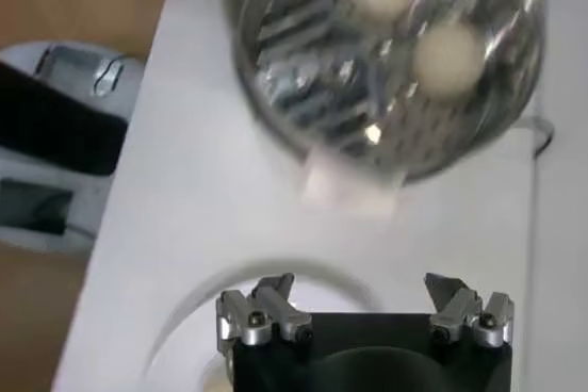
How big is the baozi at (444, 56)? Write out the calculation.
Real span ≈ 7.1 cm
Endpoints: (424, 36), (473, 85)
Apparent span = √((473 − 424)² + (85 − 36)²) = 69 px
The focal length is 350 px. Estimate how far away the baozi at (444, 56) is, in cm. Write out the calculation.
Distance = focal length × real span ÷ apparent span = 350 × 7.1 ÷ 69 = 36.0 cm
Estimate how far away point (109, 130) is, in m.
0.90
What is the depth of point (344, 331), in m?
0.15
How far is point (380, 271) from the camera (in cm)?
49.2
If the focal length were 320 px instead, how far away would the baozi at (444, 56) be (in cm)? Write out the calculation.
Distance = focal length × real span ÷ apparent span = 320 × 7.1 ÷ 69 = 32.9 cm
